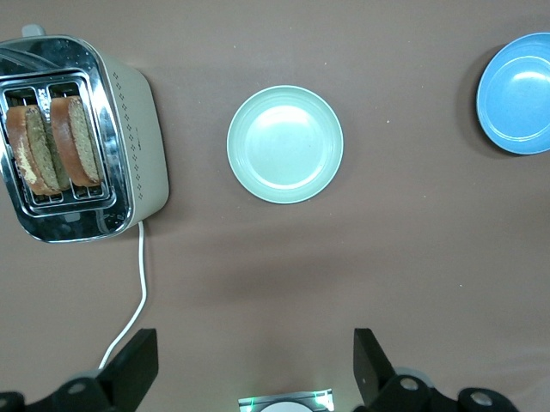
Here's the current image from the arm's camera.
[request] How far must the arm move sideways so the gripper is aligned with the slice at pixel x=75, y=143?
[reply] left: 0.221 metres
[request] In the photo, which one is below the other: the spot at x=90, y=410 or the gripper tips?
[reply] the spot at x=90, y=410
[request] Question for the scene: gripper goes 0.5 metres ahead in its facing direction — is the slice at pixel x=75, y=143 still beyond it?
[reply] nope
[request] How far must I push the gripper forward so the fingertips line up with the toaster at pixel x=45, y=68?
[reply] 0.241 metres
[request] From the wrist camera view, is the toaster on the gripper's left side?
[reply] yep
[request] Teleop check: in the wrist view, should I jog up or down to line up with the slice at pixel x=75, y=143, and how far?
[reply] up: 0.119 metres
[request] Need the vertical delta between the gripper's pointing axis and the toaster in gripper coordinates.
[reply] up: 0.208 metres
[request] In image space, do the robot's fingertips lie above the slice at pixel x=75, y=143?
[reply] nope
